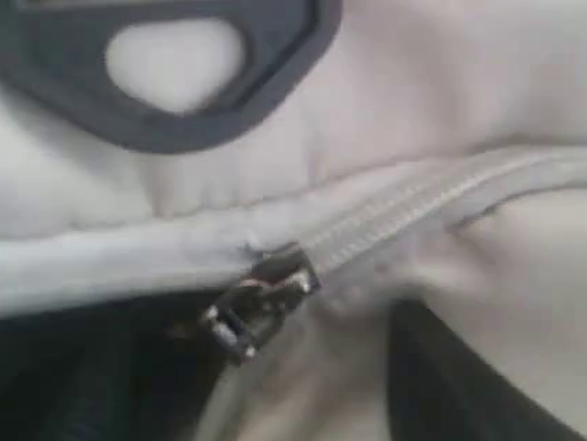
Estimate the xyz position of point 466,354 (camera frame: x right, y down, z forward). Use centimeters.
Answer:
(2.4, 1.9, 10.0)

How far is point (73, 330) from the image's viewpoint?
0.10m

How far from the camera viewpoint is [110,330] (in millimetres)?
101

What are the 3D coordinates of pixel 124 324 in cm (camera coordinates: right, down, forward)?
(-2.6, 1.6, 10.4)

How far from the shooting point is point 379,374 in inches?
4.55

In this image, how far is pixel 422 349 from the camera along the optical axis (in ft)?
0.34

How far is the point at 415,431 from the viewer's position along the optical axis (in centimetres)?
10.5

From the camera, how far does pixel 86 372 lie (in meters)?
0.09

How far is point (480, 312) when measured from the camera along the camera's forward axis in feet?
0.39

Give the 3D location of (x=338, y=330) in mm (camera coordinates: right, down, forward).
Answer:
(7, 18, 116)

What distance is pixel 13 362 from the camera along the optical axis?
0.10m

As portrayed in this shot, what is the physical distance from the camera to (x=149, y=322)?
0.345 feet
